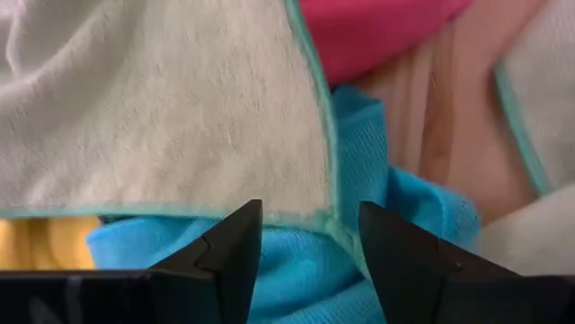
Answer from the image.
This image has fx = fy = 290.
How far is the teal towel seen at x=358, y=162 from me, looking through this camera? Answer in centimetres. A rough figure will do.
13 cm

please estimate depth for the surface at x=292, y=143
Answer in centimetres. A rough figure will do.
14 cm

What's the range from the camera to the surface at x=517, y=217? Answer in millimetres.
149 mm

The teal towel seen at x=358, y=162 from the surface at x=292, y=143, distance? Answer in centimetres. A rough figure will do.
3 cm

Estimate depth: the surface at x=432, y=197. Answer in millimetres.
130 mm

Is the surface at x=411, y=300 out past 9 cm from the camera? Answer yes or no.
No

